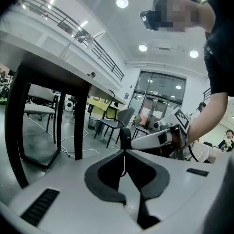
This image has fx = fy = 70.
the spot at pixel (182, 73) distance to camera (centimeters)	291.3
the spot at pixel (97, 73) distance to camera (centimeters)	351.4
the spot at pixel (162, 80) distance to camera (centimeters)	388.9
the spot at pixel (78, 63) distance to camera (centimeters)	275.8
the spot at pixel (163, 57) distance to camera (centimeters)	302.8
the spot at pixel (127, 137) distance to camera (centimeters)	15.1
